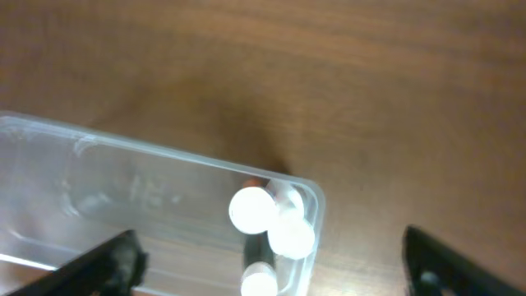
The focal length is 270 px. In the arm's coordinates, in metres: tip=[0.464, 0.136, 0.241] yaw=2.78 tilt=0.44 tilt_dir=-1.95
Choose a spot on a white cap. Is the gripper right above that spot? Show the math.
White cap: pixel (252, 209)
Spot straight below the gripper: (259, 195)
Gap right in the image: about -0.006 m
Gap up in the image: about -0.011 m
Image right, in the arm's axes = (cos(yaw), sin(yaw)) = (cos(2.78), sin(2.78)) = (-0.935, 0.354)
Image up, in the arm's axes = (-sin(yaw), cos(yaw)) = (-0.354, -0.935)
Move = gap right * image right + gap up * image up = -0.006 * (-0.935, 0.354) + (-0.011) * (-0.354, -0.935) = (0.010, 0.008) m
New position = tip + move = (0.464, 0.136) + (0.010, 0.008) = (0.474, 0.144) m
Length of the move = sqrt(0.010^2 + 0.008^2) = 0.013 m
Lined up (within 0.02 m)? 0.013 < 0.02, so yes
